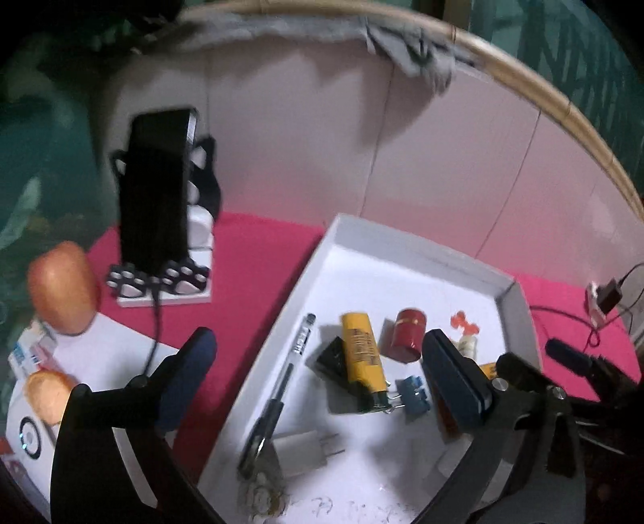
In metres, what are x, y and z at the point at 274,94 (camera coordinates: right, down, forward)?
(-0.045, -0.175, 0.210)

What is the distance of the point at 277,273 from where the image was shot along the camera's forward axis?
9.99 inches

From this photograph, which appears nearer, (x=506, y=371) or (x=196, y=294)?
(x=506, y=371)

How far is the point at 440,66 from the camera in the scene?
0.505 feet

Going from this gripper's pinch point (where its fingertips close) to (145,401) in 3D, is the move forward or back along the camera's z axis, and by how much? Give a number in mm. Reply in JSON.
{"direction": "back", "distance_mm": 76}

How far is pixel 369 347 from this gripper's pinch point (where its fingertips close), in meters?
0.055

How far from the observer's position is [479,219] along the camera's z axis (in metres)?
0.281

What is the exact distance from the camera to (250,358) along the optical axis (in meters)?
0.184

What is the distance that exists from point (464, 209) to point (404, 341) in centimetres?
20.1

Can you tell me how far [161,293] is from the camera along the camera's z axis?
0.639 ft

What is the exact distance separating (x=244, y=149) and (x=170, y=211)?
11.8 cm

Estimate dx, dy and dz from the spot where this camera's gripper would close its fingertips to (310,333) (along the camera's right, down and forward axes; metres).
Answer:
(-0.007, 0.024, 0.073)

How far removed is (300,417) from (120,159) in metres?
0.277

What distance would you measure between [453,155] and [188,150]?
276 millimetres

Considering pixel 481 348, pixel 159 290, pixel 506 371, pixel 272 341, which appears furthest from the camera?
pixel 481 348

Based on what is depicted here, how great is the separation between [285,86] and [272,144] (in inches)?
2.66

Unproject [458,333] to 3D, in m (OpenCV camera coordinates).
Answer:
(0.147, 0.073, 0.225)

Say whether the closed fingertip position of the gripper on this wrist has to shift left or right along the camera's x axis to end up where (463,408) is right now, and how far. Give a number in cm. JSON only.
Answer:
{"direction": "right", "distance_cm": 5.1}

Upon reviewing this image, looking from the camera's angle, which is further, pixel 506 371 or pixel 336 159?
pixel 336 159

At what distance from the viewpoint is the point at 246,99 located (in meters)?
0.214

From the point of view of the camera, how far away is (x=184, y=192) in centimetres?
18.8

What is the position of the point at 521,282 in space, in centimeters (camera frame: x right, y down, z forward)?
(33.8, 3.0, 31.2)

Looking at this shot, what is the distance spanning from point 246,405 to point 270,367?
0.038 m

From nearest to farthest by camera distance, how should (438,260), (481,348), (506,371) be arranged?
1. (506,371)
2. (481,348)
3. (438,260)

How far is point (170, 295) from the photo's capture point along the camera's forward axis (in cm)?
19.6

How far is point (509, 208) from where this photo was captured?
26.1 cm
